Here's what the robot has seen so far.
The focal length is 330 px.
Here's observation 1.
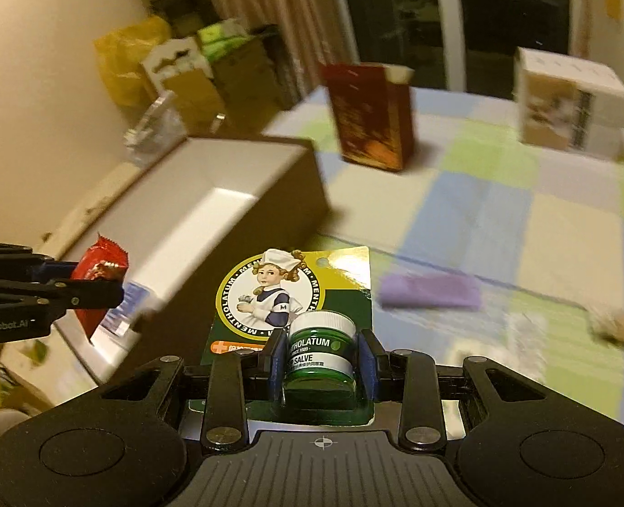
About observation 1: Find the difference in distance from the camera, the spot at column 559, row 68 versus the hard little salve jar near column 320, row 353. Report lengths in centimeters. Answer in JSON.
{"answer_cm": 25}
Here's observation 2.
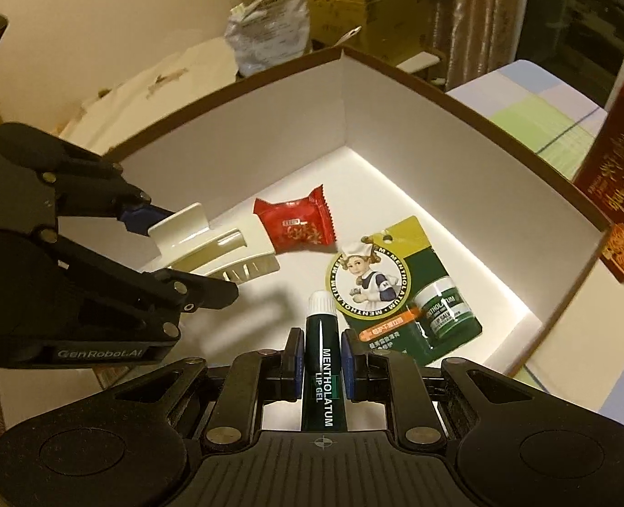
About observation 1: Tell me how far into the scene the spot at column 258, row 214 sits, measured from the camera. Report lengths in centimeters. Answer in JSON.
{"answer_cm": 33}
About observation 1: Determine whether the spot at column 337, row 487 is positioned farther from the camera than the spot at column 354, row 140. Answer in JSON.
{"answer": false}
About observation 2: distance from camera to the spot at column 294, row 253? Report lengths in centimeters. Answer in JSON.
{"answer_cm": 27}
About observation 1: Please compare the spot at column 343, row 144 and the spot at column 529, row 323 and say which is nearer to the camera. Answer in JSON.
{"answer": "spot at column 529, row 323"}
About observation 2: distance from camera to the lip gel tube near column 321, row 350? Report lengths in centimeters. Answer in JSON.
{"answer_cm": 11}
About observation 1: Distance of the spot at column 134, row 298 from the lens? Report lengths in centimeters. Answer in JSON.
{"answer_cm": 40}
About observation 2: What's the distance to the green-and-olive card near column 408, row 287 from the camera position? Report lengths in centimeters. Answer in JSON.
{"answer_cm": 24}
